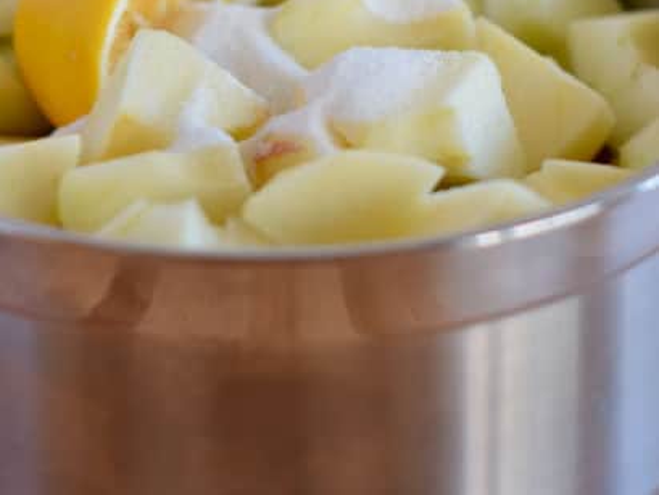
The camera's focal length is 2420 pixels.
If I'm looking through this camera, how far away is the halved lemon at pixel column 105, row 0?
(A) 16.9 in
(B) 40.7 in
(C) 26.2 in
C

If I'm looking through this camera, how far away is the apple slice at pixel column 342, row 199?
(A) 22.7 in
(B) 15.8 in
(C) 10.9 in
A

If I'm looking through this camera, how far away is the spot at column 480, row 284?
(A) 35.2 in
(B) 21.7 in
B

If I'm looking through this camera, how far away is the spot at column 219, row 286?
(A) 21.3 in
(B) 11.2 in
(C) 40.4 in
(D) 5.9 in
A

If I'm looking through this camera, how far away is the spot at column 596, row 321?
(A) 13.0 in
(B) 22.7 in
B

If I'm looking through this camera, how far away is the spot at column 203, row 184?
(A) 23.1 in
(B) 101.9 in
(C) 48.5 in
A

